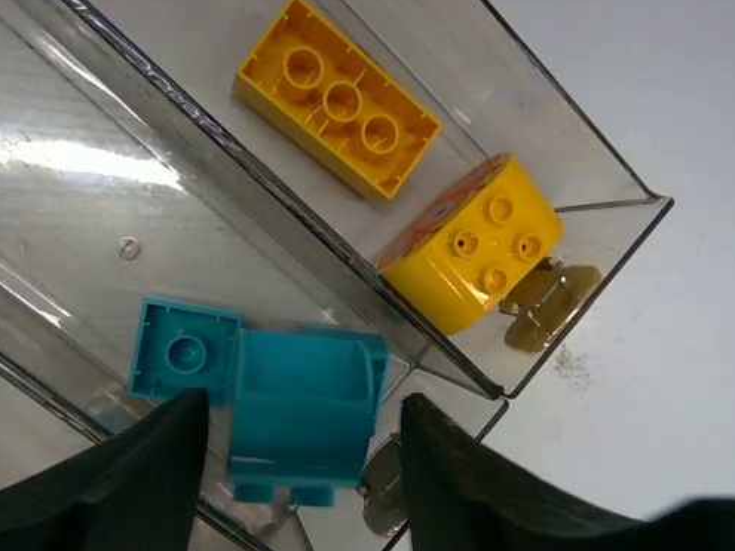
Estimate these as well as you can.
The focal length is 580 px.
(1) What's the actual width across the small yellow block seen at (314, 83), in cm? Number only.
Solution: 3.4
